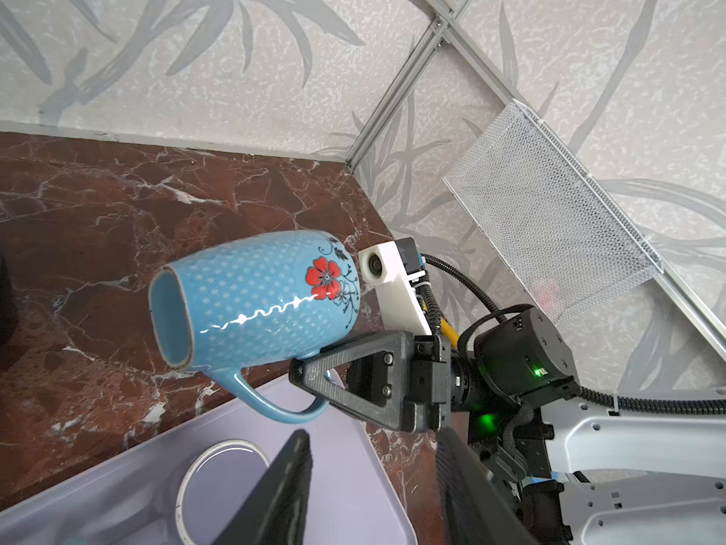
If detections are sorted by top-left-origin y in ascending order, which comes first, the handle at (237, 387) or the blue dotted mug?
the blue dotted mug
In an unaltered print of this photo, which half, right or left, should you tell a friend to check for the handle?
left
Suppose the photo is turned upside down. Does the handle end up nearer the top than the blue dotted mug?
yes
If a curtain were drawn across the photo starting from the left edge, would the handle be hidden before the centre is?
yes
